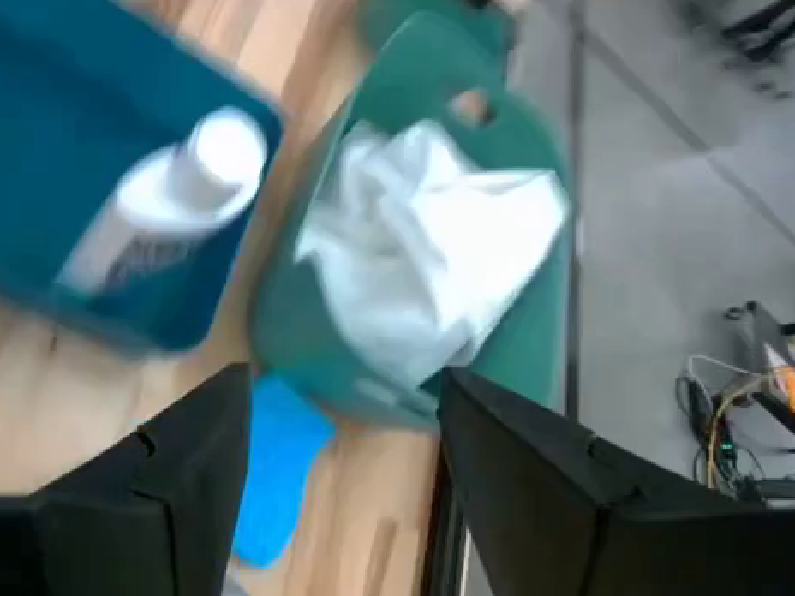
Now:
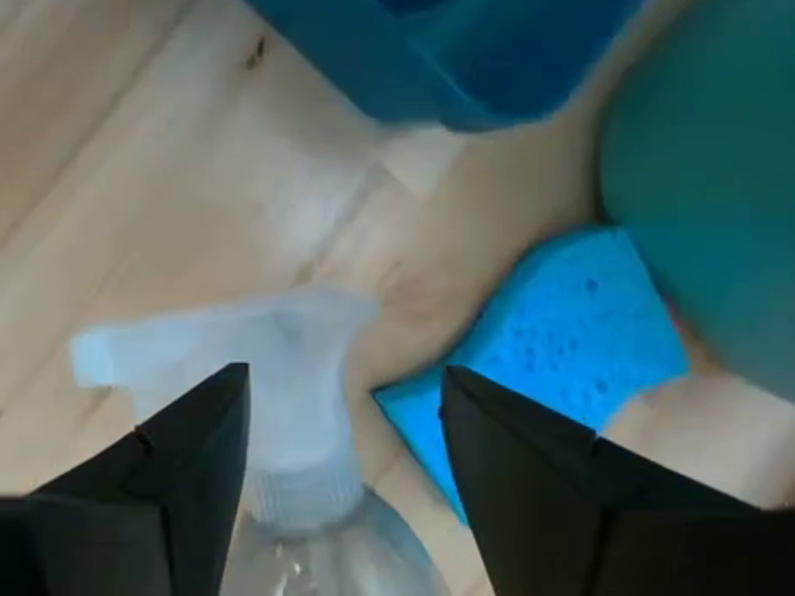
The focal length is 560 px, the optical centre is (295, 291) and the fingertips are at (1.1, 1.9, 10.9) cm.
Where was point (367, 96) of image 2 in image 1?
[122, 351]
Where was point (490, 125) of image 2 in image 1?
[182, 350]
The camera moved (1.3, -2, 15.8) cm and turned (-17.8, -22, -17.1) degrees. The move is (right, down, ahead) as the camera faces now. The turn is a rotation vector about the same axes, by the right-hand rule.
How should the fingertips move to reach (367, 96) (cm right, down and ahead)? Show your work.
Same point in image 1: (122, 351)
Lens distortion: small
Corrected for the turn = (122, 351) rotated by (17.8, 22, 17.1) degrees = (356, 156)
Parallax in y = 156 - 96 = 60 px
Pixels from centre = 156 - 291 = -135 px
Depth = (focal length * move down - pixels from centre * move ahead) / parallax = (560 * (-2) - (-135) * 15.8) / 60 = (-1120 - (-2133)) / 60 = 1013 / 60 = 16.9 cm
Right of the camera = (x - centre x) * depth / focal length = (367 - 295) * 16.9 / 560 = 2.2 cm
Down from the camera = (y - centre y) * depth / focal length = (96 - 291) * 16.9 / 560 = -5.9 cm
From the fingertips = (right, down, depth) - fingertips = (2.2, -5.9, 16.9) - (1.1, 1.9, 10.9) = (1.1, -7.8, 6.0) cm
Between the fingers? no
